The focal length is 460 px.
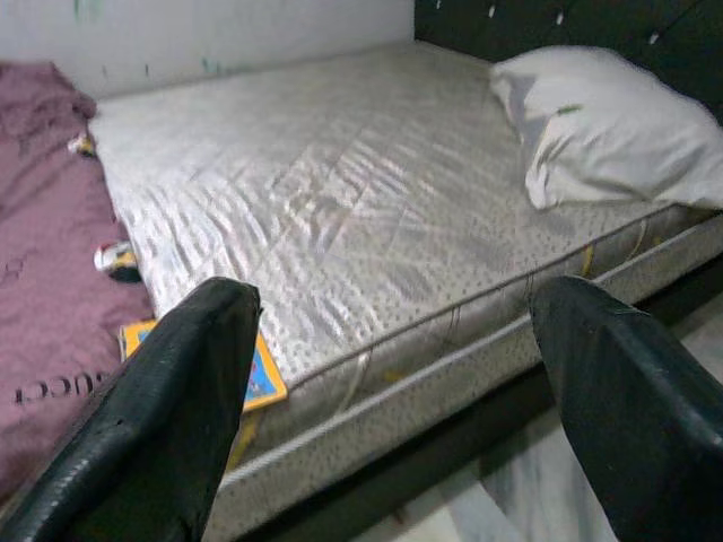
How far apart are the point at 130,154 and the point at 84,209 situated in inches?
11.24

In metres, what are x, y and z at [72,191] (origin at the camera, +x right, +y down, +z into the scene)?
(-0.563, -0.146, 0.893)

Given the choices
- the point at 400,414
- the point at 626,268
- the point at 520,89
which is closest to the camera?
the point at 400,414

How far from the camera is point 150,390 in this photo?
0.202ft

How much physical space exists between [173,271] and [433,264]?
40.6cm

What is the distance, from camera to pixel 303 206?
859mm

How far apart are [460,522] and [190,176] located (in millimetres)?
846

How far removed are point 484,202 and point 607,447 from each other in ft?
2.636

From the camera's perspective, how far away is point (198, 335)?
0.072m

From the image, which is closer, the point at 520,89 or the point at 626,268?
the point at 626,268

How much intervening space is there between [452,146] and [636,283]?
471 millimetres

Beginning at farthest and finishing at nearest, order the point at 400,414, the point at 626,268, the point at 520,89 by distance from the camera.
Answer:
1. the point at 520,89
2. the point at 626,268
3. the point at 400,414

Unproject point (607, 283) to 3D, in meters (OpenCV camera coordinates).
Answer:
(0.416, 0.030, 0.777)

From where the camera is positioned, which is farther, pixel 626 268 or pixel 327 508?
pixel 626 268

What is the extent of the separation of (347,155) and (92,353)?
66.5 cm

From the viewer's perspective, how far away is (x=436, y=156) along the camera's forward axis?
3.283ft

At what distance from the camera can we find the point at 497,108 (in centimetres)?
121.8

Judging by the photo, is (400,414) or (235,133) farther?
(235,133)

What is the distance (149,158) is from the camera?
1.055 meters

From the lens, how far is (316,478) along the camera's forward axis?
0.603 metres

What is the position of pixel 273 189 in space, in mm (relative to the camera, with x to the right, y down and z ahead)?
(-175, -154, 914)

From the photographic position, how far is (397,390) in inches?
23.61

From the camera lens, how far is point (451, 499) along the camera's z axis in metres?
0.821
